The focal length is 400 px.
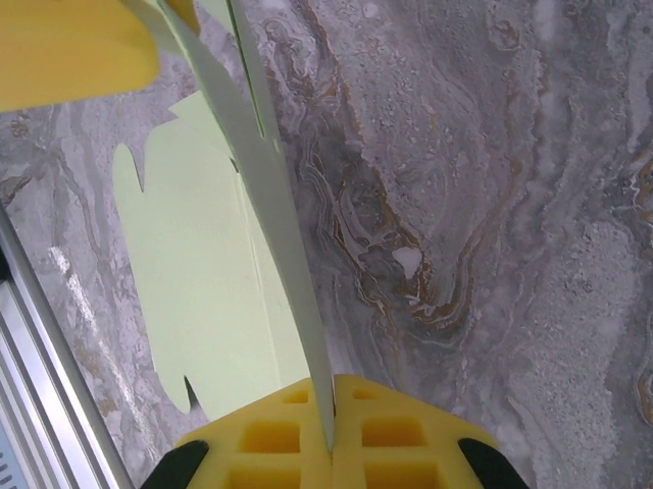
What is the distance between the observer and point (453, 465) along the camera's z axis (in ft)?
0.185

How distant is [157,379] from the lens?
324 mm

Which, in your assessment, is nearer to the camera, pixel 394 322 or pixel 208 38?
pixel 394 322

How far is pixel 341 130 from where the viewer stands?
0.287m

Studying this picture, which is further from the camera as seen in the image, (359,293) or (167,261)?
(167,261)

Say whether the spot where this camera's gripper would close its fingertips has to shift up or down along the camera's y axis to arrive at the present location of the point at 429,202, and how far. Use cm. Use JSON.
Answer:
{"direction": "up", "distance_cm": 6.4}

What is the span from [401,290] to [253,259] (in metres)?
0.103

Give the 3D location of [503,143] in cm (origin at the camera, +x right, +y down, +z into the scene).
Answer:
(11.5, -6.7, 25.8)

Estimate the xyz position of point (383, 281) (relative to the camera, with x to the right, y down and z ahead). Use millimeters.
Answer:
(38, 26, 278)

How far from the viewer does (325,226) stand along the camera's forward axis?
289mm

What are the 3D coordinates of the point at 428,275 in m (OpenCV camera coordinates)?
(0.068, 0.021, 0.270)

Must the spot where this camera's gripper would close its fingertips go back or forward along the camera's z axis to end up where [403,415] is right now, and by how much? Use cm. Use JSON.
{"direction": "back", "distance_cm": 2.2}

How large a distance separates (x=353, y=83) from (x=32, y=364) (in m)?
0.374

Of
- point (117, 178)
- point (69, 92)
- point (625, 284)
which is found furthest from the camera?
point (117, 178)

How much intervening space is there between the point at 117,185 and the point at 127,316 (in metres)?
0.110

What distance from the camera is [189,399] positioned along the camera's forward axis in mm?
313

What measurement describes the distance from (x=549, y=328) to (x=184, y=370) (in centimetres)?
26.3

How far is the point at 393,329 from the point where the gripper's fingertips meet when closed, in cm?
18.9

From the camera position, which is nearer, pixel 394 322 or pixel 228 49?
pixel 394 322

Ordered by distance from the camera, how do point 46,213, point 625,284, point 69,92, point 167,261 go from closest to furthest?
point 69,92, point 625,284, point 167,261, point 46,213

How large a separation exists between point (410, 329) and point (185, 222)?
0.180m

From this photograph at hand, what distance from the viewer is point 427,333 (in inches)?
10.63

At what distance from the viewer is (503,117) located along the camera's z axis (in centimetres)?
25.9

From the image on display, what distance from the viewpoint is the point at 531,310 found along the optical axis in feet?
0.831

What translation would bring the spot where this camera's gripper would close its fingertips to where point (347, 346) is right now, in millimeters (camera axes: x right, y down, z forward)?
(13, 37, 190)

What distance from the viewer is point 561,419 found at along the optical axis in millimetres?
248

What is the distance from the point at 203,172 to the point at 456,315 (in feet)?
0.659
